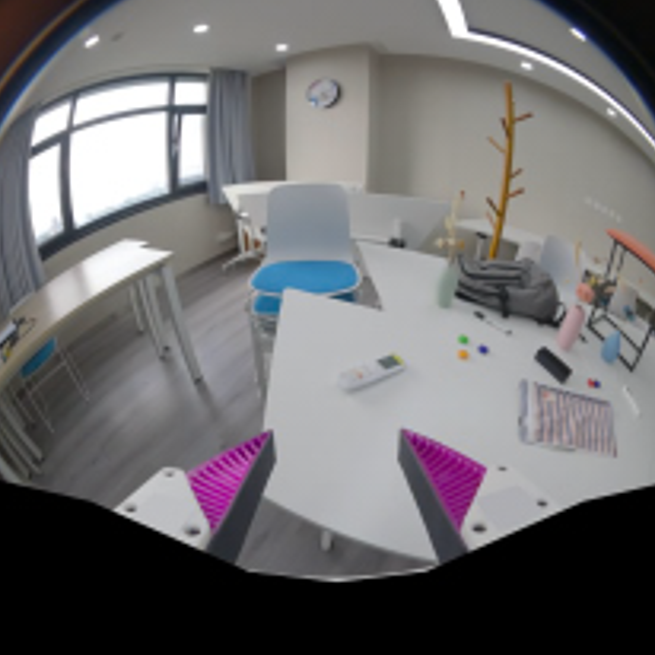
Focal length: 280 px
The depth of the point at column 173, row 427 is 4 feet.
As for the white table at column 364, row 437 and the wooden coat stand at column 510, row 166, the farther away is the wooden coat stand.
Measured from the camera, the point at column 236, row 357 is 6 feet away.
